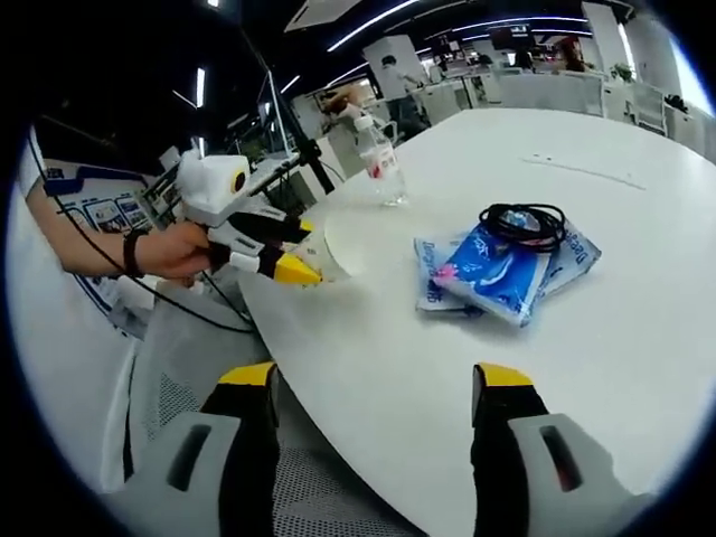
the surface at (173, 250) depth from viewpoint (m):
0.195
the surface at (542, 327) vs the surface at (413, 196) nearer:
surface at (542, 327)
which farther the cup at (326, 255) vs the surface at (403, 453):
cup at (326, 255)
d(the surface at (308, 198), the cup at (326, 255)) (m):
1.821
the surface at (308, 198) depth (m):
1.904
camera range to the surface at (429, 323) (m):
0.232
